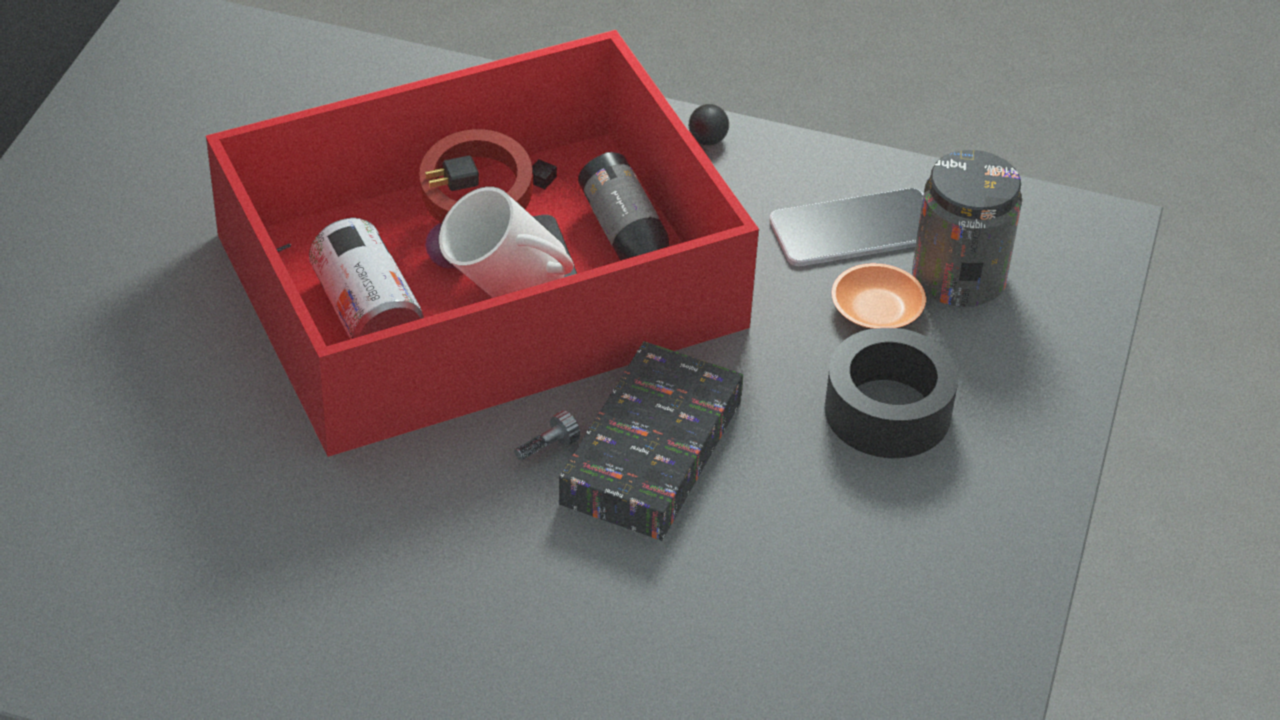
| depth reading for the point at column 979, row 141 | 3.87 m. |
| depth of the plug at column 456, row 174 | 2.21 m. |
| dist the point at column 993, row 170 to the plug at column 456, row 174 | 0.48 m. |
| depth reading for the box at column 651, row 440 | 2.06 m. |
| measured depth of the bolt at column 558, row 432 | 2.08 m. |
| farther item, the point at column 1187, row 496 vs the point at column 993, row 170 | The point at column 1187, row 496. |
